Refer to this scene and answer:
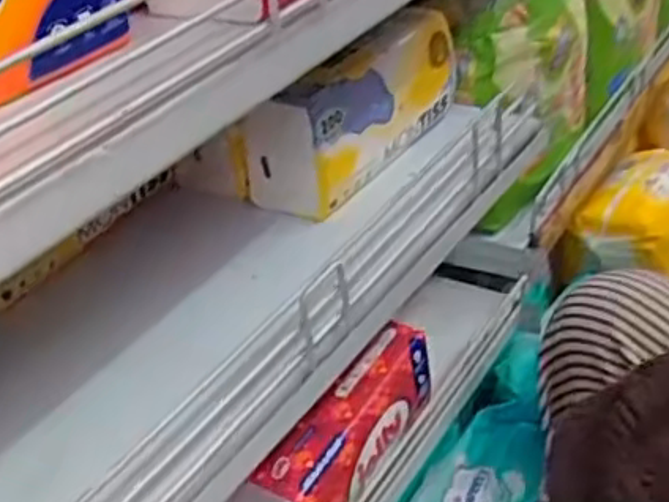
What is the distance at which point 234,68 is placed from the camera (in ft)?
1.331

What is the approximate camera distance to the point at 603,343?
68.4cm

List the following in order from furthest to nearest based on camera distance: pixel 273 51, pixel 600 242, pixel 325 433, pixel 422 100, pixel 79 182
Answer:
1. pixel 600 242
2. pixel 422 100
3. pixel 325 433
4. pixel 273 51
5. pixel 79 182

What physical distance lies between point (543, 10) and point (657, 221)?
0.287 m

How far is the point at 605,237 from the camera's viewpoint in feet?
3.266

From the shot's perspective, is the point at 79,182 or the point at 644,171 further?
the point at 644,171

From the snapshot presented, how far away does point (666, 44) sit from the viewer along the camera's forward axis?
3.946 ft

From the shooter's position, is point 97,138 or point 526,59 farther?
point 526,59

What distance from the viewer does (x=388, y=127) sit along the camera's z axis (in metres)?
0.696

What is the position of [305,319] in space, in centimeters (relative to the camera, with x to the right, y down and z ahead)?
(-1.7, 4.0, 52.6)

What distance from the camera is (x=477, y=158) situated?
693 mm

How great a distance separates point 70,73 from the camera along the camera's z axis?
0.406 meters

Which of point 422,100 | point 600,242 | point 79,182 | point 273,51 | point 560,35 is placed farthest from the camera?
point 600,242

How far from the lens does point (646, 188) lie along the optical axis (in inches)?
41.19

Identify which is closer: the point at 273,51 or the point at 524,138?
the point at 273,51

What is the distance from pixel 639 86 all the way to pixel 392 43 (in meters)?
0.570

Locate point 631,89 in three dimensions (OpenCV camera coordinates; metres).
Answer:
(0.357, -0.195, 1.098)

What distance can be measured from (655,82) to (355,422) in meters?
0.764

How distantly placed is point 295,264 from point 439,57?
23.1 cm

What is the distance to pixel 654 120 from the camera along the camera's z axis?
1.220 meters

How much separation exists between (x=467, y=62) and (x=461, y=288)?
0.232m

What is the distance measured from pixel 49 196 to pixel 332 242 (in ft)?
1.023

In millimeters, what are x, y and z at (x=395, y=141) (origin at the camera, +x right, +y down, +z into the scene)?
(48, -86, 710)
